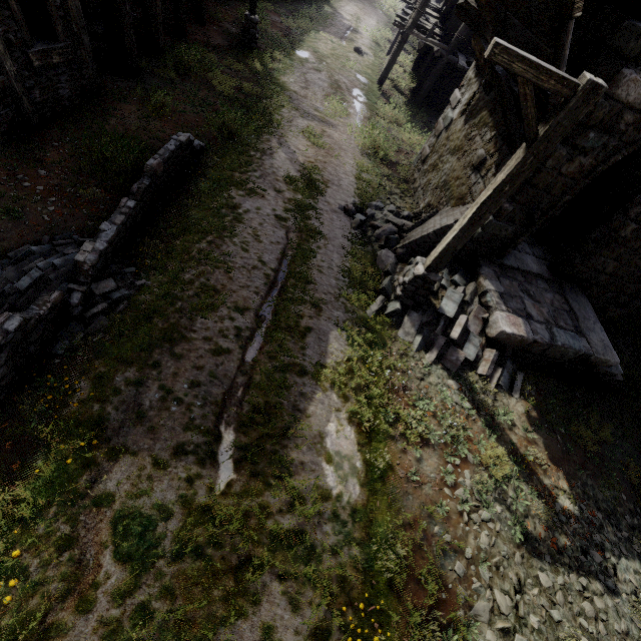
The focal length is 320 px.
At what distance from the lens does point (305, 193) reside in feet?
29.8

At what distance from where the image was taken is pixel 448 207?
9141 millimetres

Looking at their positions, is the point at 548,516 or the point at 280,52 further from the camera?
the point at 280,52

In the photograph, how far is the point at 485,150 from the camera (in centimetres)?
816

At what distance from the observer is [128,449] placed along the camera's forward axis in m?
3.99

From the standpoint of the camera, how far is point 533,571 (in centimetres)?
489

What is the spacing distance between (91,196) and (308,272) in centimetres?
452

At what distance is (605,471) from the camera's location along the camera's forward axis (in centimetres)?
668

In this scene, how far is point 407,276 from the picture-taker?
7.16 m

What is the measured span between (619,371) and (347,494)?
25.9 ft

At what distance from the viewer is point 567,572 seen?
506 centimetres

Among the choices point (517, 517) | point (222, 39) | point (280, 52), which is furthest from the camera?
point (280, 52)

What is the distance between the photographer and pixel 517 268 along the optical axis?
8.37m

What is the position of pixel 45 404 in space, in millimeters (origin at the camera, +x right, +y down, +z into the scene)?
(-3508, 1067, 4090)

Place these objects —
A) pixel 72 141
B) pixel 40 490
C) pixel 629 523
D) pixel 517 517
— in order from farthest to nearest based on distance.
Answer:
pixel 72 141, pixel 629 523, pixel 517 517, pixel 40 490

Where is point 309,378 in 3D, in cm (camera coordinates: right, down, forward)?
(-18, 99, 550)

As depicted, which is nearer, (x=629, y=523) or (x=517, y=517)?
(x=517, y=517)

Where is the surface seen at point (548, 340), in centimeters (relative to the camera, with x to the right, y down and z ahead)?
(514, 44, 723)

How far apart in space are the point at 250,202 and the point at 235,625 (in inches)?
301

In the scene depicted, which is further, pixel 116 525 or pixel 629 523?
pixel 629 523

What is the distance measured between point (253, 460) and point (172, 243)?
441 centimetres

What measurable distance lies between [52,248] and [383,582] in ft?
23.2

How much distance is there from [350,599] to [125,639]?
2376 mm
